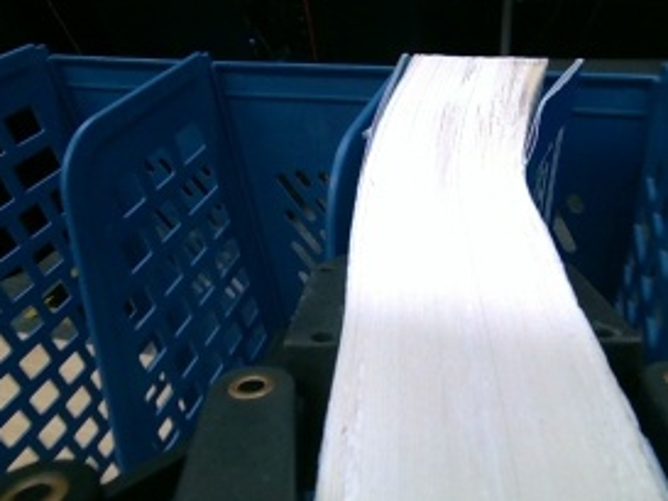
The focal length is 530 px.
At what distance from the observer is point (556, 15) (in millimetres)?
1755

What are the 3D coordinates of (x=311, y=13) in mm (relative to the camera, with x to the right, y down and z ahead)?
(-64, -735, 1669)

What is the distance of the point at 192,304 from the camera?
0.728ft

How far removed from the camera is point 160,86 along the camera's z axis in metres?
0.187

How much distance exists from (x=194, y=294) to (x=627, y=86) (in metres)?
0.176

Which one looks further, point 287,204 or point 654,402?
point 287,204

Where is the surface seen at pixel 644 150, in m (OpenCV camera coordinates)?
(0.102, -0.033, 0.164)

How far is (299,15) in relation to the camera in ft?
5.532

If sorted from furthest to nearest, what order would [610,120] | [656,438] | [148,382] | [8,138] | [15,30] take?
[15,30] > [8,138] > [148,382] > [610,120] > [656,438]

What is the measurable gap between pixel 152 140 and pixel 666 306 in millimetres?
164

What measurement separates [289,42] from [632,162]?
67.01 inches

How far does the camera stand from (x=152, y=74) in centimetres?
23.2

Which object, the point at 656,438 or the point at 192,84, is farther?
the point at 192,84

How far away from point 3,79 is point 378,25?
1.466 meters

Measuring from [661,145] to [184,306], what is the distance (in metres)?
0.181

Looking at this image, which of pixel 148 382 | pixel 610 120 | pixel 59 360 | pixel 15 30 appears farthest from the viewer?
pixel 15 30

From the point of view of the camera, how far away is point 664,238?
0.129 m

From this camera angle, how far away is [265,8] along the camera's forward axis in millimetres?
1662

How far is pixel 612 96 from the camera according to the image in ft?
0.531

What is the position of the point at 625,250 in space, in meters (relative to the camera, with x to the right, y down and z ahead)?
(0.108, 0.000, 0.187)

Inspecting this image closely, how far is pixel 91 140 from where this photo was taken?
16.3 cm

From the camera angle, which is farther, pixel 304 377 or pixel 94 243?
pixel 94 243

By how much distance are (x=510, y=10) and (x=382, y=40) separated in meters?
0.414
